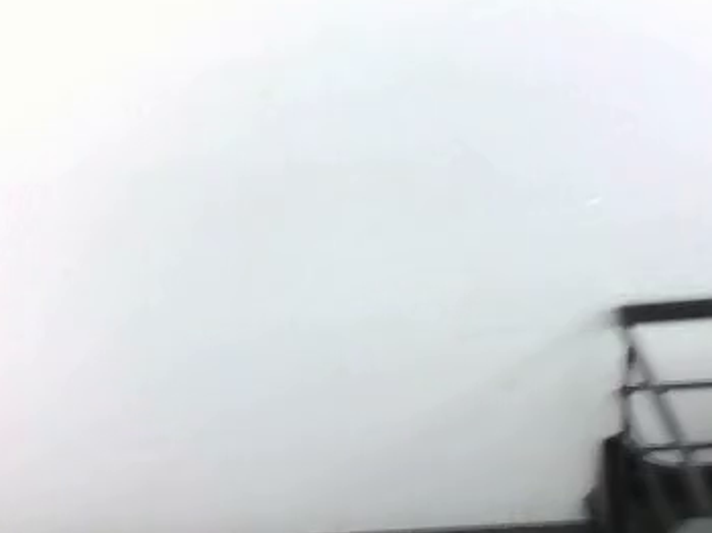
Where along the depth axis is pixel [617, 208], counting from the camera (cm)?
Approx. 63.0 centimeters
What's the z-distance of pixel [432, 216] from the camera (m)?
Approx. 0.626 meters
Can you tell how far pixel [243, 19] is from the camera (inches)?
Approx. 22.2 inches
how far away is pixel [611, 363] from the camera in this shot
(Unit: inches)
Approx. 26.8 inches
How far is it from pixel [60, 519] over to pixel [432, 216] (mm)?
Approx. 287 millimeters
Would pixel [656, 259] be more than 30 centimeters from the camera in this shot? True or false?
True
